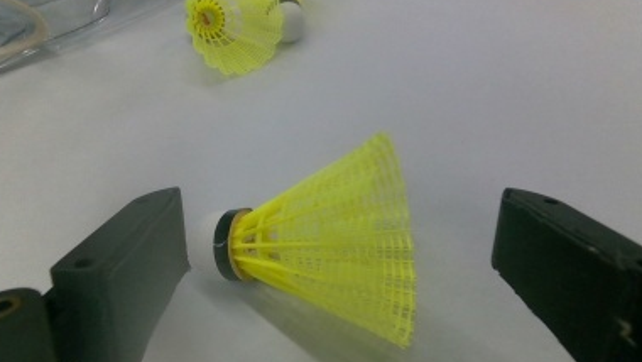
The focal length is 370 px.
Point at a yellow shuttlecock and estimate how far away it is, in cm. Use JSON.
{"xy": [235, 21], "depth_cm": 26.7}
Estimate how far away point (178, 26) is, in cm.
30.1
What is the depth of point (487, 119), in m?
0.196
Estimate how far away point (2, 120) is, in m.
0.232
